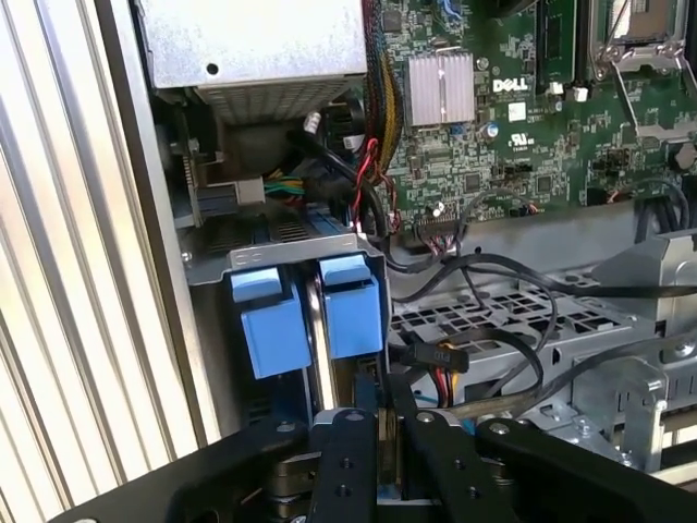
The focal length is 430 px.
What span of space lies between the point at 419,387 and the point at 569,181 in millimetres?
200

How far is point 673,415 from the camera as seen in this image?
29.0 centimetres

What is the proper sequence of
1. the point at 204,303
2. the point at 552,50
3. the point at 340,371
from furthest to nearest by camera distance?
the point at 552,50, the point at 340,371, the point at 204,303

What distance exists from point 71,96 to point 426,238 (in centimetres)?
24.2

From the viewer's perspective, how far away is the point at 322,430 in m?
0.111

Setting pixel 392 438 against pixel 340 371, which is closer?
pixel 392 438

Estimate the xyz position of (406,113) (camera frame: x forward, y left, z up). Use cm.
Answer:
(28.1, -3.7, 10.0)

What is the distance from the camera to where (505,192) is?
312 mm

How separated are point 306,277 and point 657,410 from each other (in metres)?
0.177

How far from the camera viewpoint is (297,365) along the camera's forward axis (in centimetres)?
15.9

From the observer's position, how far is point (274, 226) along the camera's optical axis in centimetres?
20.4

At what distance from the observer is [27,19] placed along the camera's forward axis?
24.5 centimetres

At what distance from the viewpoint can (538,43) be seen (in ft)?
0.944

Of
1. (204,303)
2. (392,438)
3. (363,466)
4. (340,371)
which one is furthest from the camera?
(340,371)

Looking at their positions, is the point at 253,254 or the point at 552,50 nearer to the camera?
the point at 253,254

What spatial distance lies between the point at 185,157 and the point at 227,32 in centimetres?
4.5

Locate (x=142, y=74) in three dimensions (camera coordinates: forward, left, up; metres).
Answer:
(0.115, 0.056, 0.052)

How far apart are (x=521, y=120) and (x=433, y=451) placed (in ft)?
0.894

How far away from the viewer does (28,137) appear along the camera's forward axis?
259mm

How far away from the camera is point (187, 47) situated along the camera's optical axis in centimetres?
11.9

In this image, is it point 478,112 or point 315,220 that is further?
point 478,112

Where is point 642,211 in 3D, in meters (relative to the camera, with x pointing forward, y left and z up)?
(0.356, -0.244, 0.046)

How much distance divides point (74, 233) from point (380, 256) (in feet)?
0.742
